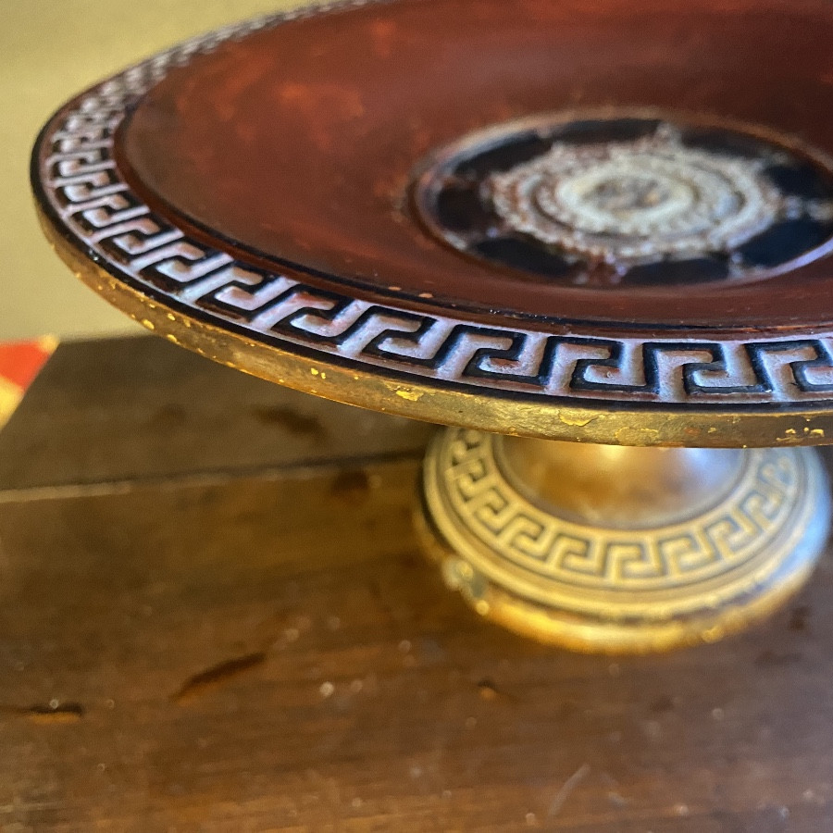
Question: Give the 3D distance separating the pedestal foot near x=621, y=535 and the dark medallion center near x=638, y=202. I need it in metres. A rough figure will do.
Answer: 0.08m

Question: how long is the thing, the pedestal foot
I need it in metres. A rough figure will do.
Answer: 0.09m

